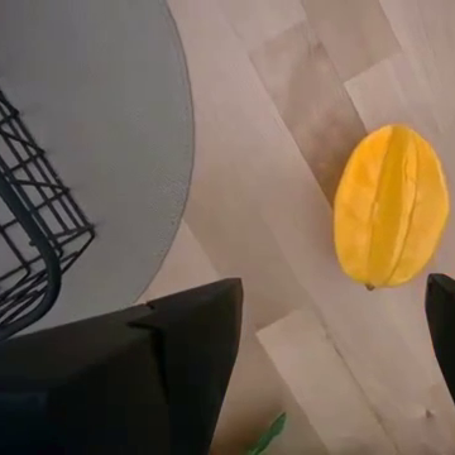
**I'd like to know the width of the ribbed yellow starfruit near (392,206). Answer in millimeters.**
71mm

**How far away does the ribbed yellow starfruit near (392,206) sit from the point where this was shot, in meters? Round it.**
0.24m

